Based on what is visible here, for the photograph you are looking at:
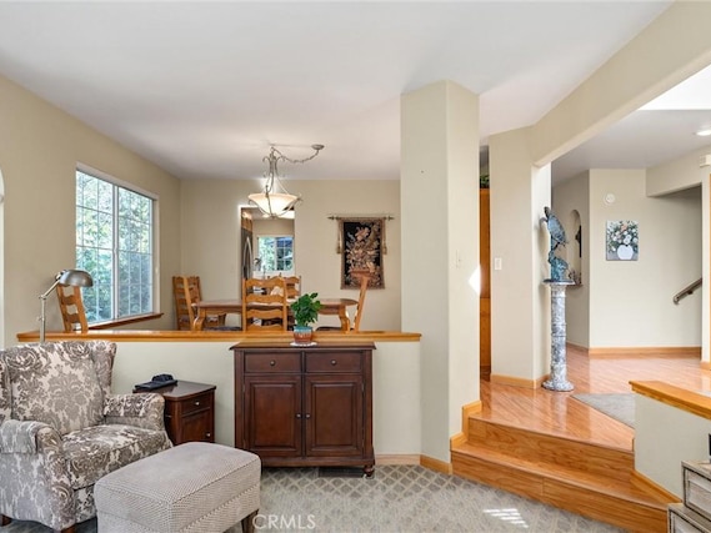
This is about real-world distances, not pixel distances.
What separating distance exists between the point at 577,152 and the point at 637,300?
219cm

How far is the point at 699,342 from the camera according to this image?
5526 millimetres

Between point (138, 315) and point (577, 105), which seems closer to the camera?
point (577, 105)

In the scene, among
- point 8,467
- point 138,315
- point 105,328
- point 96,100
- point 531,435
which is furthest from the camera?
point 138,315

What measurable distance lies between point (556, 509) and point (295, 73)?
322cm

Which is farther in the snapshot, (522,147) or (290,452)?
(522,147)

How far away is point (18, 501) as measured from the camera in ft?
7.48

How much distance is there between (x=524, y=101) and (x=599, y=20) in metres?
1.08

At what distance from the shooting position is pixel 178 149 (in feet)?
16.1

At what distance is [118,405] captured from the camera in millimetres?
2728

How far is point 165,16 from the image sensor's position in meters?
2.36

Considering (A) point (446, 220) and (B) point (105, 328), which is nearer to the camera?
(A) point (446, 220)

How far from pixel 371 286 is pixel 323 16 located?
4.62 meters

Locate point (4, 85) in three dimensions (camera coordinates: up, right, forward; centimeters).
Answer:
(125, -243, 306)

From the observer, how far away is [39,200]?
3.41 meters

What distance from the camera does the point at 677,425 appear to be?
2193 mm

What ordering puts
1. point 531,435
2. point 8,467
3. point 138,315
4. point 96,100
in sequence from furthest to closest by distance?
1. point 138,315
2. point 96,100
3. point 531,435
4. point 8,467

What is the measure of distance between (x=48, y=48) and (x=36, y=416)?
2.18m

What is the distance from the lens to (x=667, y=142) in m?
4.41

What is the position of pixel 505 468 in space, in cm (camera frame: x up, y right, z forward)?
(-130, 96, 280)

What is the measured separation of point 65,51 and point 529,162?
3661 mm

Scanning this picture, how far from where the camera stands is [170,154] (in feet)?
16.8

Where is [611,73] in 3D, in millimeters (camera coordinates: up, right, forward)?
(1251, 1655, 2815)
